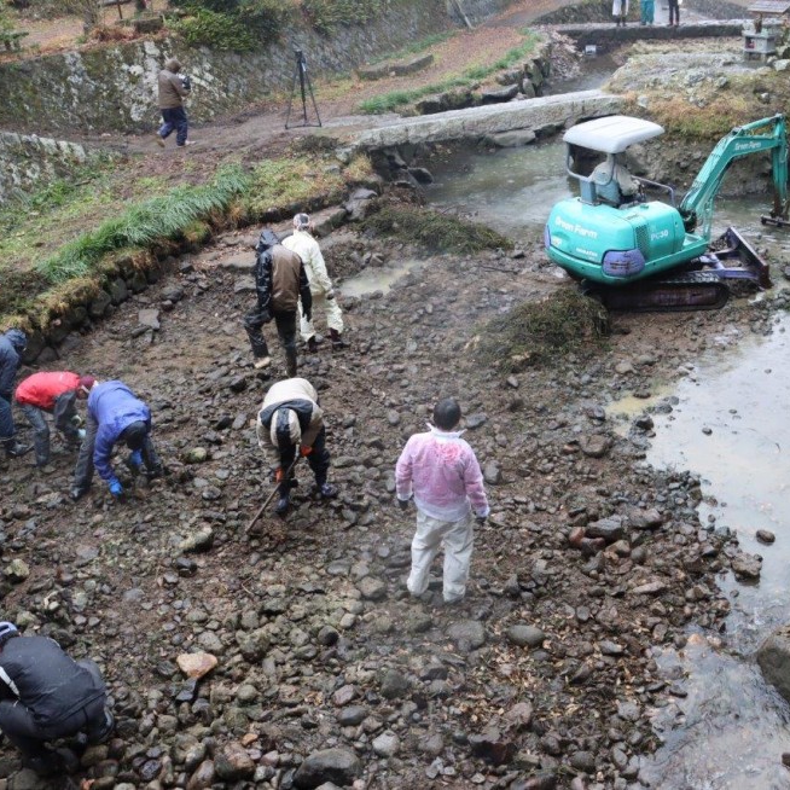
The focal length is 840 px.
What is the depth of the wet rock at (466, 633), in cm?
657.8
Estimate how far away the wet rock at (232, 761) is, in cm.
549.6
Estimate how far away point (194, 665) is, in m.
6.270
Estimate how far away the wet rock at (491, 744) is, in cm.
566.0
